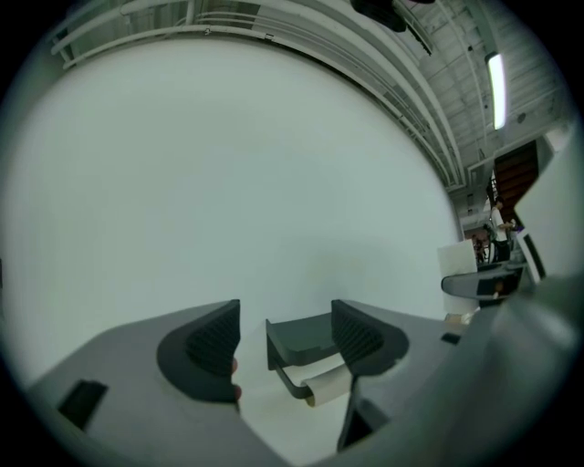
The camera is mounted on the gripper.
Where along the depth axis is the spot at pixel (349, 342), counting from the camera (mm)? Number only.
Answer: 67
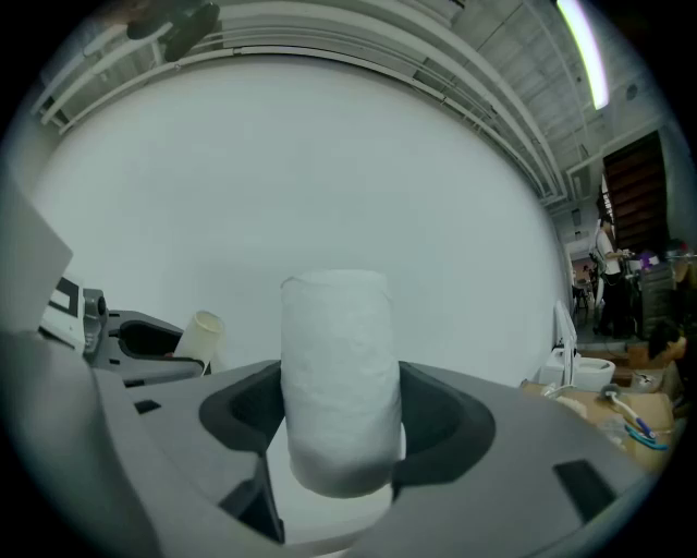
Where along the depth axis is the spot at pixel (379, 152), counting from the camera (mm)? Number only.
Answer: 452
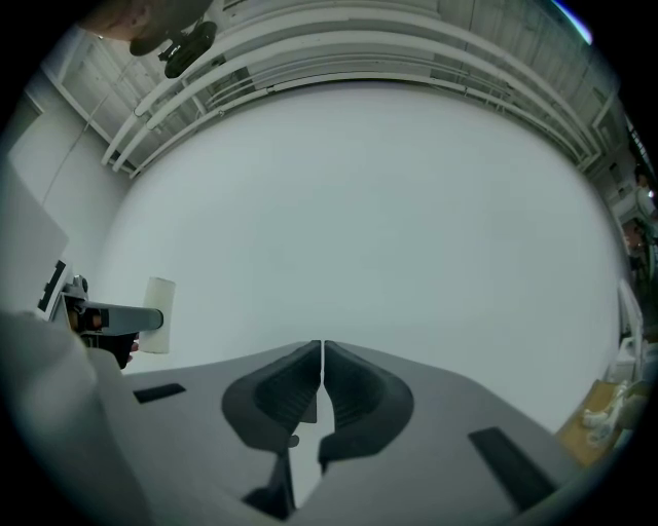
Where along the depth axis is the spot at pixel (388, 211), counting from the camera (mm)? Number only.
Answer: 317
